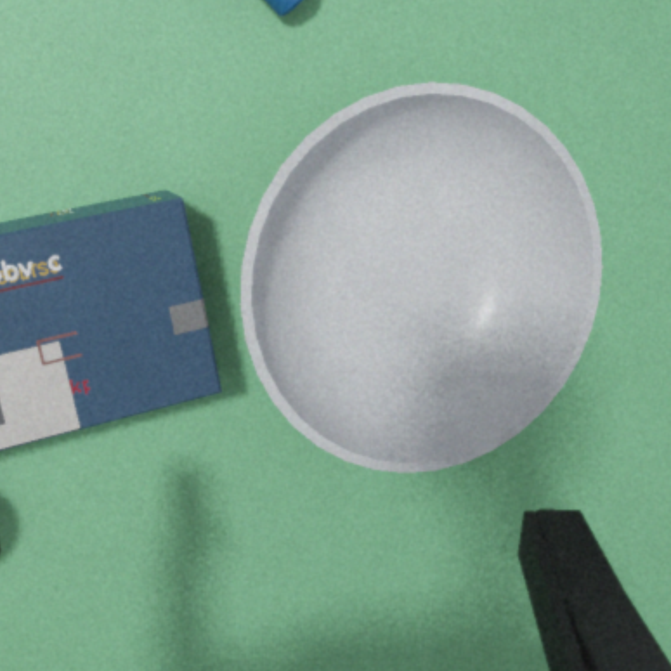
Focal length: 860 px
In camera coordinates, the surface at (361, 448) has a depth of 26.2 centimeters.
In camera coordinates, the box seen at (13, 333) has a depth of 21.9 centimeters.
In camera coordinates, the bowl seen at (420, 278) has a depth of 28.5 centimeters.
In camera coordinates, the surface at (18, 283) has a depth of 21.7 centimeters.
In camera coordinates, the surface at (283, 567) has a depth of 29.7 centimeters.
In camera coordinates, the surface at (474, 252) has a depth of 29.0 centimeters.
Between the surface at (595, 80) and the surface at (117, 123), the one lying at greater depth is the surface at (595, 80).
